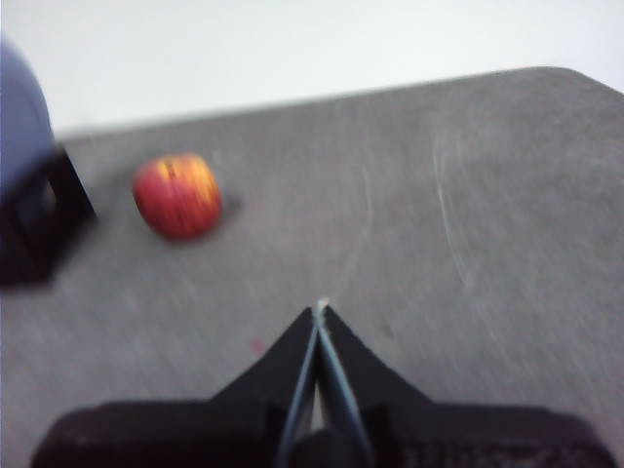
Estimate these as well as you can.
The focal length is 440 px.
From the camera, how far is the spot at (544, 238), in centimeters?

35.7 centimeters

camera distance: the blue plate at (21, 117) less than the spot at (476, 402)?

no

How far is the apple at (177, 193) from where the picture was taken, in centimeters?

38.8 centimeters

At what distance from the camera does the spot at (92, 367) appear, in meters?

0.307 meters

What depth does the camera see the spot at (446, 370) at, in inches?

10.5 inches

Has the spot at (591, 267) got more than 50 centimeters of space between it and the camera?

no

